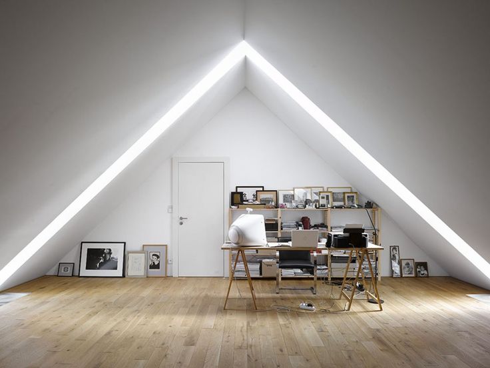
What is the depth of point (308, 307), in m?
5.062
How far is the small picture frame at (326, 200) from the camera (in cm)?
703.9
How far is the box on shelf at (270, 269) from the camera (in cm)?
676.2
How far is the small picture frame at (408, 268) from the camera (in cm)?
693.0
